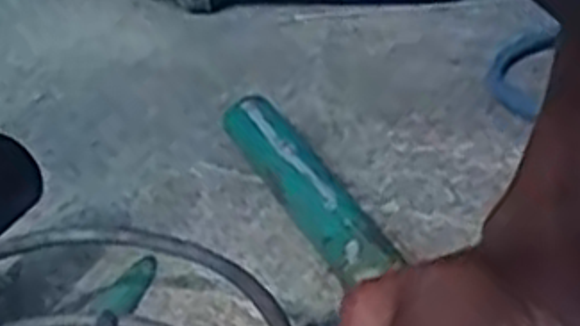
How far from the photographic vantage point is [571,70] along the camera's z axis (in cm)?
37.3

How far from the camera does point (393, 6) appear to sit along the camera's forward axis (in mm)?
924

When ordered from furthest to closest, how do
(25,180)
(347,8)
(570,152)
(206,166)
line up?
(347,8)
(206,166)
(25,180)
(570,152)

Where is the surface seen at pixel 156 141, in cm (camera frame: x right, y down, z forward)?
(-8.7, -1.4, 75.4)

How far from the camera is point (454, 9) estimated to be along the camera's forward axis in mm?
918

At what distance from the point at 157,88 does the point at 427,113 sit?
0.647ft

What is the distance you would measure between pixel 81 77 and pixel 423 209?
12.32 inches

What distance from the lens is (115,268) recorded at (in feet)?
2.051

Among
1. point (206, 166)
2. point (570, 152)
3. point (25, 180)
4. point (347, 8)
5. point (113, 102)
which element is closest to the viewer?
point (570, 152)

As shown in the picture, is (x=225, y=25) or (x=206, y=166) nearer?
(x=206, y=166)

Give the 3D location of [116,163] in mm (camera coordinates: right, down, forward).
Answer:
(-110, 0, 736)

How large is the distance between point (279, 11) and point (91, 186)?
28.8 cm

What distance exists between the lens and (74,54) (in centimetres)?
88.3

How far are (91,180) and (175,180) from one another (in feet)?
0.173

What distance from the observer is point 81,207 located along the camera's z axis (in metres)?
0.685

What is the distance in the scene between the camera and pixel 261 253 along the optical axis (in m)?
0.633

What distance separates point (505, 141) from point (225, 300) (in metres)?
0.220

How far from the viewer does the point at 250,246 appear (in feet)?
2.098

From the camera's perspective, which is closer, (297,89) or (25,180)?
(25,180)

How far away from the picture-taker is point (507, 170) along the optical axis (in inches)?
27.28

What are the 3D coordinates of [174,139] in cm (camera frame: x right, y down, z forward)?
(-7.6, -1.5, 75.2)

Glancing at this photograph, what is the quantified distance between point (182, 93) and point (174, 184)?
0.415 ft

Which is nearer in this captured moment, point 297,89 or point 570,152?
point 570,152
